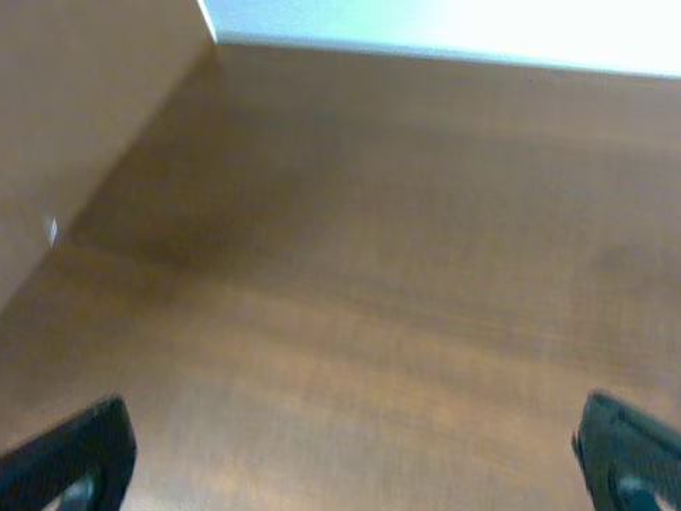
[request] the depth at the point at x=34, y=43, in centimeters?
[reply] Around 51.9 centimeters.
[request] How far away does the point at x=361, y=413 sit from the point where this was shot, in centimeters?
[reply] Around 40.1 centimeters.
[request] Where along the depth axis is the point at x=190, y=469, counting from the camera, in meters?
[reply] Around 0.402 meters.
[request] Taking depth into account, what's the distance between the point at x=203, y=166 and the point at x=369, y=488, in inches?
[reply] Around 17.0 inches.
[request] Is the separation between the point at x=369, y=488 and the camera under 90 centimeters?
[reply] Yep.
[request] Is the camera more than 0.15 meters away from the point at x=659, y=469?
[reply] Nope.
